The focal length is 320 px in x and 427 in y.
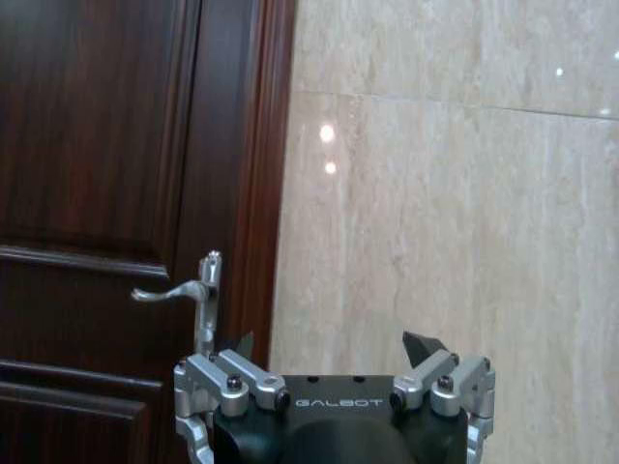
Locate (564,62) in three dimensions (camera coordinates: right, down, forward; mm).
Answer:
(297, -155, 368)

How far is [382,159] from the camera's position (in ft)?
1.24

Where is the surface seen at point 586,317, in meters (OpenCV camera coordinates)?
(0.303, 0.066, 0.345)

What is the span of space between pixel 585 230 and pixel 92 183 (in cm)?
68.4

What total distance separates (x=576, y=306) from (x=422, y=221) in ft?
0.60

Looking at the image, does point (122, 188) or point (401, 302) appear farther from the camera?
point (122, 188)

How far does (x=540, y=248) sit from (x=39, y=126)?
0.75 meters

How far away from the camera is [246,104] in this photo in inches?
15.40

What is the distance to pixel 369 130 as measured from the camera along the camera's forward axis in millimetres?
380

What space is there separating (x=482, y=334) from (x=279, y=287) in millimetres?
237

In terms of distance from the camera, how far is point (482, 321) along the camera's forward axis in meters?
0.35

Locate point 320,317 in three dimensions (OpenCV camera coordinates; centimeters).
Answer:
(1.0, 7.1, 37.2)

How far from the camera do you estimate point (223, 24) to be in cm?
50.4

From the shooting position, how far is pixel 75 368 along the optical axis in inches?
19.17

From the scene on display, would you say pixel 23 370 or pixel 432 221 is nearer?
pixel 432 221

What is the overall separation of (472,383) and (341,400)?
57mm

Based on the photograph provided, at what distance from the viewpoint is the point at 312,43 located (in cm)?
40.1

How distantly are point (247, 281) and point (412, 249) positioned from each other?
0.640 ft

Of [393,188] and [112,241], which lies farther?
[112,241]

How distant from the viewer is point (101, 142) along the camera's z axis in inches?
20.07

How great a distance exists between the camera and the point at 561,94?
1.200 ft
